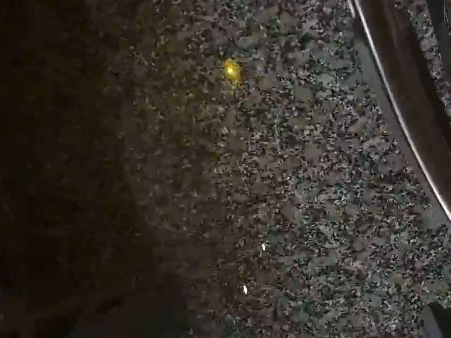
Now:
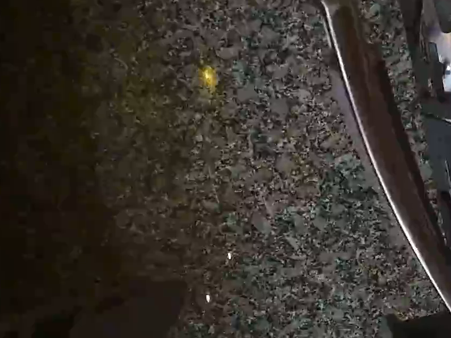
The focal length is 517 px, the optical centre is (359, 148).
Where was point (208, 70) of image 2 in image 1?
[229, 61]
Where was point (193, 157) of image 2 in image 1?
[220, 150]
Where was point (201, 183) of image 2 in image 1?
[229, 176]
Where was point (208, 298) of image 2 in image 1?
[245, 291]
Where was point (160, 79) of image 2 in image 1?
[180, 73]
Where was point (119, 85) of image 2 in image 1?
[141, 82]
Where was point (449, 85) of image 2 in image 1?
out of view
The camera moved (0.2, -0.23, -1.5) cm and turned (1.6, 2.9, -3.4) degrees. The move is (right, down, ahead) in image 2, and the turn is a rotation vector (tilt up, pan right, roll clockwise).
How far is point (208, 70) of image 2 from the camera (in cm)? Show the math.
In image 1: (229, 61)
Lens distortion: small
With the camera's turn undone = (229, 61) rotated by (-1.6, -2.9, 3.4) degrees = (207, 66)
Parallax in y = 66 - 70 = -4 px, too small to triangulate
Depth by eye ≈ 60.6 cm
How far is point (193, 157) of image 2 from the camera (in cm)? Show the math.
In image 1: (220, 150)
Lens distortion: small
With the camera's turn undone = (220, 150) rotated by (-1.6, -2.9, 3.4) degrees = (191, 155)
Parallax in x = 191 - 193 = -2 px, too small to triangulate
Depth by eye ≈ 61.4 cm
